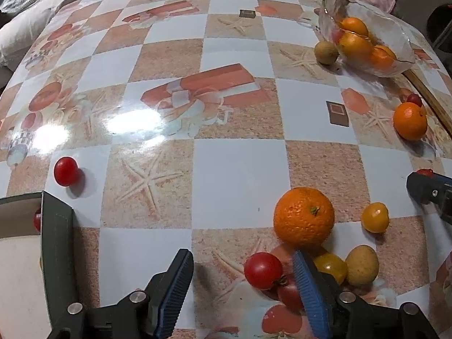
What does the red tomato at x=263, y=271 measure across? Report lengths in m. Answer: Roughly 0.022 m
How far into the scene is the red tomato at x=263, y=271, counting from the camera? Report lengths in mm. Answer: Roughly 116 mm
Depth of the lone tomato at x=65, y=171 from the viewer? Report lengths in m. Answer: Roughly 0.122 m
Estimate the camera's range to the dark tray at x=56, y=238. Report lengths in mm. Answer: Roughly 103 mm
